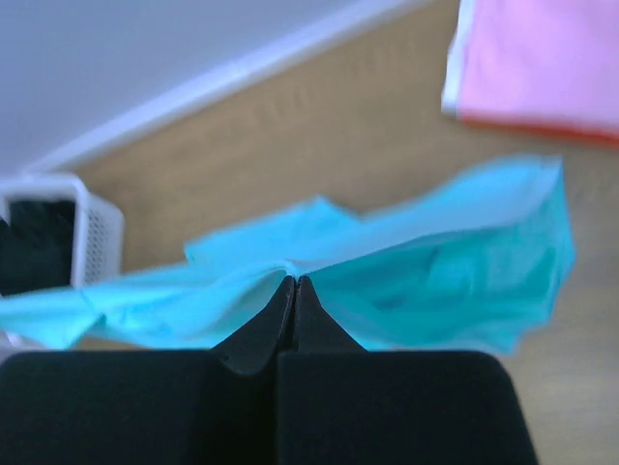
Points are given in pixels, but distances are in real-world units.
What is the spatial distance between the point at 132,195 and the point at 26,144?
20.1 cm

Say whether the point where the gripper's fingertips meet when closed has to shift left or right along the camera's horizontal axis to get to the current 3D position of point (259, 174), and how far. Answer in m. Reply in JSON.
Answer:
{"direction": "left", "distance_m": 0.072}

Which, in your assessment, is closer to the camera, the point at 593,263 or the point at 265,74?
the point at 593,263

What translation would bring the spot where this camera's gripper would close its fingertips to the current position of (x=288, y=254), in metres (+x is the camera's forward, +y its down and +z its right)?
(0.360, 0.007, -0.025)

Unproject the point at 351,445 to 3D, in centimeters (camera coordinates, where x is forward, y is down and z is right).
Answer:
(2.9, 1.6, 0.3)

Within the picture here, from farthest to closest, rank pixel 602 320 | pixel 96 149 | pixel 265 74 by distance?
pixel 96 149, pixel 265 74, pixel 602 320

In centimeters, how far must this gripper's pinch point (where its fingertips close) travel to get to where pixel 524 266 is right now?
33.9

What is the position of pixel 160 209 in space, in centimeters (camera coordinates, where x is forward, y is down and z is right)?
(64.1, -4.2, -25.7)

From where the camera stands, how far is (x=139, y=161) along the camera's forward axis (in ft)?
2.207

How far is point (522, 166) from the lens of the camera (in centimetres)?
42.1

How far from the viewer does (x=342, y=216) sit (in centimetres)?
49.9

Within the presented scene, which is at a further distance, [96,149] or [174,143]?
[96,149]

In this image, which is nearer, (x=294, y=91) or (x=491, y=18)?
(x=491, y=18)

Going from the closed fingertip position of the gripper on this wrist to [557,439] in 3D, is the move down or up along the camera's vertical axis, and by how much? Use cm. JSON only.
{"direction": "down", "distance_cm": 19.1}

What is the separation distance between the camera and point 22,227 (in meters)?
0.666

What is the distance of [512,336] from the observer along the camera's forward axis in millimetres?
407

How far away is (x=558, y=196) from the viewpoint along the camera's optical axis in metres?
0.402

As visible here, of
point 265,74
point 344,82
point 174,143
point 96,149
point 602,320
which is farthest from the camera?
point 96,149

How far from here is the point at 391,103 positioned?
497 mm

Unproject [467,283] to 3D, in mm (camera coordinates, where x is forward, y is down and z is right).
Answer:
(401, 52, 165)

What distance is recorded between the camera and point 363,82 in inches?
20.32

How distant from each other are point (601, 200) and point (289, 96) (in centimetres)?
41.2

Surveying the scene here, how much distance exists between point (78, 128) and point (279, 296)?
67.2cm

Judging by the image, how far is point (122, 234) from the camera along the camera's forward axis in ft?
2.083

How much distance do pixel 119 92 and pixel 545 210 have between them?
593 mm

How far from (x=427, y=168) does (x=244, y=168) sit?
0.886ft

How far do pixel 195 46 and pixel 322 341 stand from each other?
1.736 ft
